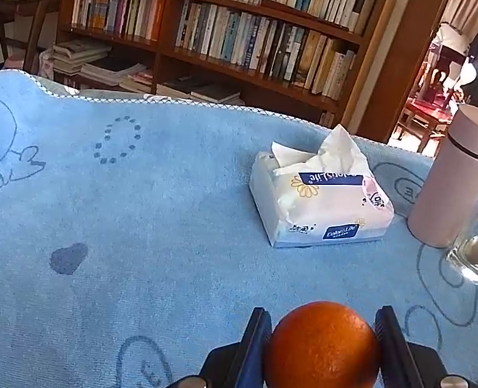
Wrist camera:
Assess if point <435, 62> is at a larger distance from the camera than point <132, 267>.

yes

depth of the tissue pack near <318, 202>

31.5cm

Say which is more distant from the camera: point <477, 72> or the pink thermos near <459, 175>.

point <477, 72>

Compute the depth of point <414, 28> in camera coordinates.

113.1cm

